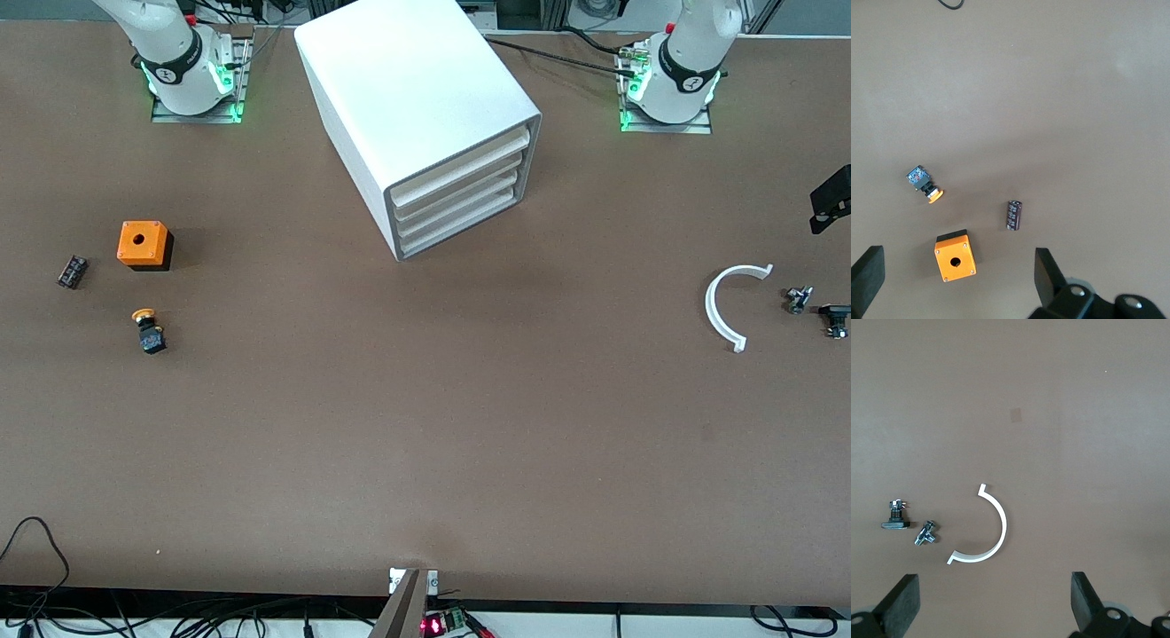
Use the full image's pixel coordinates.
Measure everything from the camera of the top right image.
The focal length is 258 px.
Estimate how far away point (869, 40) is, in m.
0.52
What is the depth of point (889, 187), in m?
0.57
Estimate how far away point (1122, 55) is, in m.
0.57
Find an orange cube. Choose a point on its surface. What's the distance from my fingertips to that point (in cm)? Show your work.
Where the fingertips would meet: pixel (961, 254), depth ≈ 16.4 cm
Orange cube: pixel (955, 256), depth ≈ 54.2 cm
Forward = object depth - fingertip depth = 54.2 - 16.4 = 37.8 cm
Right of the fingertips ≈ -3.8 cm
Down from the fingertips ≈ 14.2 cm
Straight-line distance = √(forward² + right² + down²) = √(37.8² + (-3.8)² + 14.2²) = 40.6 cm
